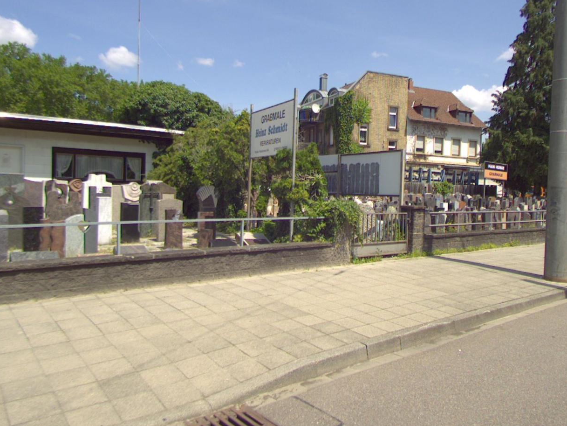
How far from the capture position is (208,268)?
6.71 meters

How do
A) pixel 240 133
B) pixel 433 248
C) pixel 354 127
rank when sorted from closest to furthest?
pixel 433 248 → pixel 240 133 → pixel 354 127

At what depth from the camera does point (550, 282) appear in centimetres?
751

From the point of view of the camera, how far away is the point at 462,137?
152 ft

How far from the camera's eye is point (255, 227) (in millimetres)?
10851

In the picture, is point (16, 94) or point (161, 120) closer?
point (161, 120)

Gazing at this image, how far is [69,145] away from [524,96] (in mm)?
28407

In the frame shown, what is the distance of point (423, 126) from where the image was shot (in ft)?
146

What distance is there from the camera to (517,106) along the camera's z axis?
102 ft

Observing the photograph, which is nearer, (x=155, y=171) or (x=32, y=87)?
(x=155, y=171)

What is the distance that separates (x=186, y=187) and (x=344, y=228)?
8.42 metres

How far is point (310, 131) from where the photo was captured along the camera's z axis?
48.2 metres

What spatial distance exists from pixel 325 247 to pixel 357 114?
1392 inches

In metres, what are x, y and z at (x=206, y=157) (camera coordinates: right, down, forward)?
(-2.05, -1.44, 12.37)

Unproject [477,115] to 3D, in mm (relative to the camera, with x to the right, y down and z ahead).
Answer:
(20690, -9961, 48272)

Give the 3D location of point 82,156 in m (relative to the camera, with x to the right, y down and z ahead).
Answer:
(-6.91, -1.89, 16.12)

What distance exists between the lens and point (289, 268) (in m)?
7.62

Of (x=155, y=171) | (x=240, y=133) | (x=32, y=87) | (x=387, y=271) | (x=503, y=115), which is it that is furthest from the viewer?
(x=32, y=87)

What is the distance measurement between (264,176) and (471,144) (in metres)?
43.1

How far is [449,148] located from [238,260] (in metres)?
43.2

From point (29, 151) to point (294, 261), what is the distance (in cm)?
1150

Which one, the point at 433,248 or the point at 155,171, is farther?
the point at 155,171

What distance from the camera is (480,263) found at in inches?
353
